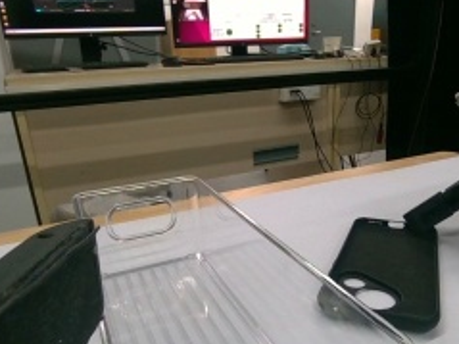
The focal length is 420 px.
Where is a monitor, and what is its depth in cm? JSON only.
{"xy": [233, 12], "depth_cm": 176.1}
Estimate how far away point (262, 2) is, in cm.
177.1
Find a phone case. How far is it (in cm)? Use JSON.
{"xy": [386, 264], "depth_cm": 34.3}
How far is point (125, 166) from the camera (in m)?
1.466
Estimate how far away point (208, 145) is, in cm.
157.0
